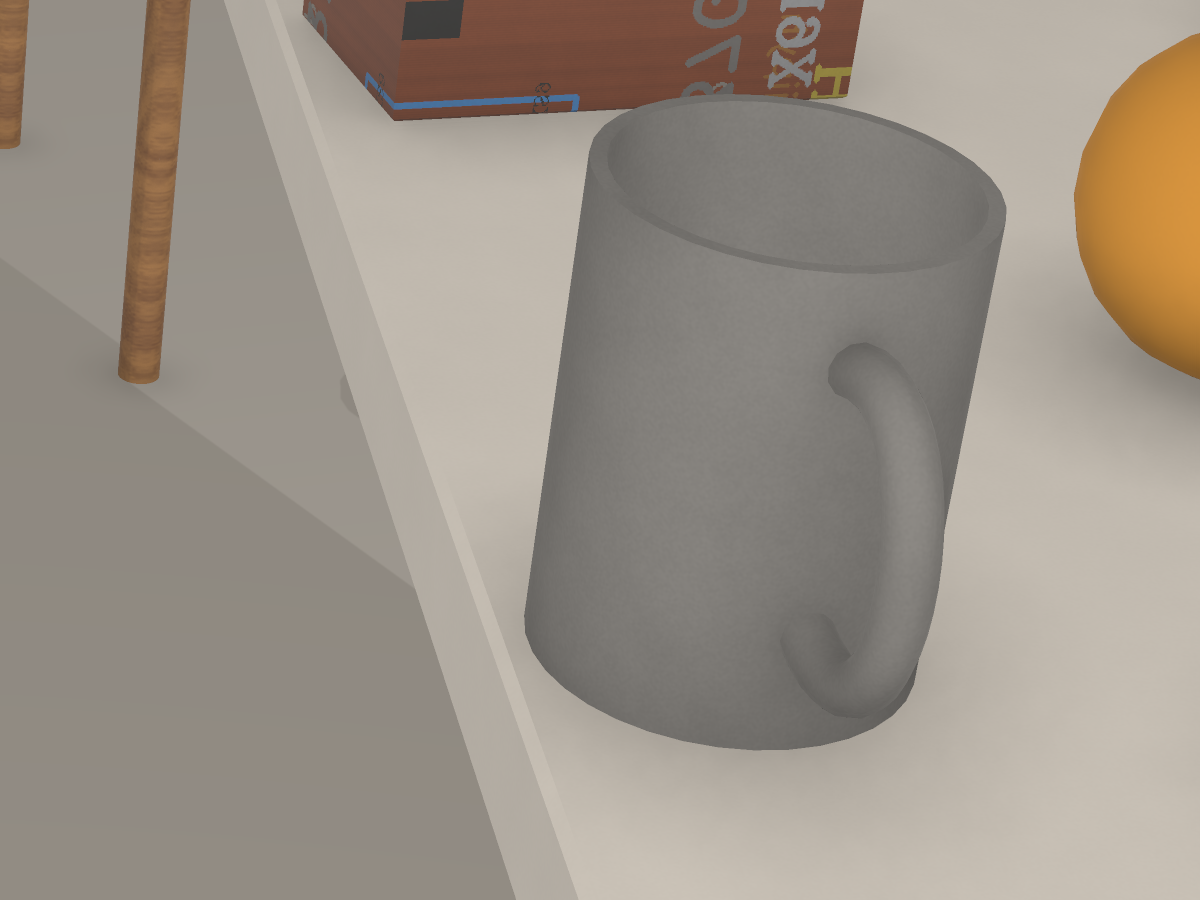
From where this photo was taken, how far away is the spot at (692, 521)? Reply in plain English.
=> 24.7 in, roughly.
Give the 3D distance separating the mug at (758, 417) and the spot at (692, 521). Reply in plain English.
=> My estimate is 0.9 in.
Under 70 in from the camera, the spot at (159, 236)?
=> no
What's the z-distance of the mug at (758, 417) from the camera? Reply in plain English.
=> Maybe 24.2 in.
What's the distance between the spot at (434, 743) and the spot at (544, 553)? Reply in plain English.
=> I get 61.1 in.
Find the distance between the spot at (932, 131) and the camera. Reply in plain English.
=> That's 35.4 in.
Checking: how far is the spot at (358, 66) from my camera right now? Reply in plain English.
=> I'd say 34.6 in.
